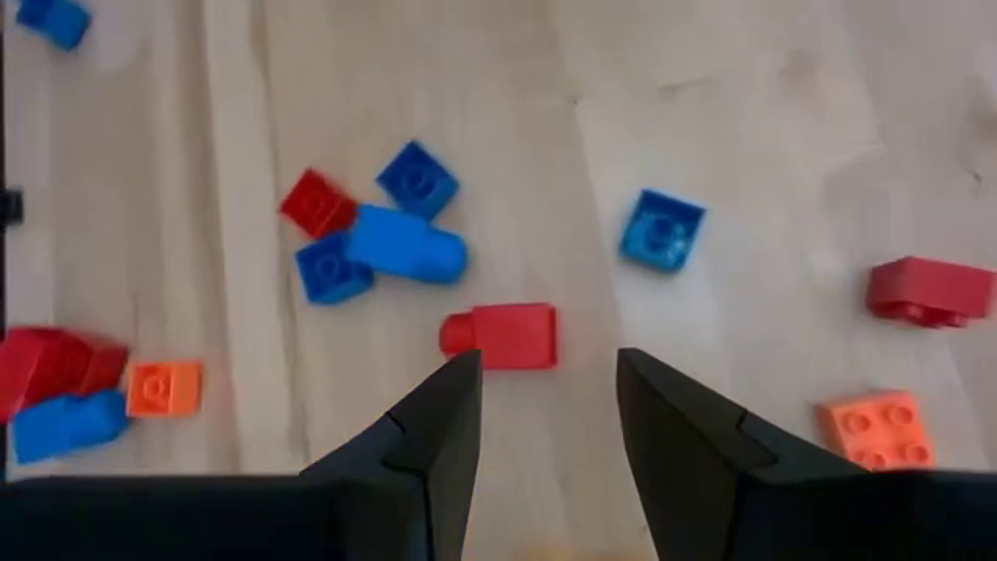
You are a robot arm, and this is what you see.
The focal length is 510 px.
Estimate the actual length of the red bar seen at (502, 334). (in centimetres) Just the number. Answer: 5.8
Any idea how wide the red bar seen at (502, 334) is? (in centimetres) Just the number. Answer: 3.1
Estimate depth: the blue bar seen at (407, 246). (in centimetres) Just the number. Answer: 26.0
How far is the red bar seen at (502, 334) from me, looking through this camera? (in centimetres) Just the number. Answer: 24.1
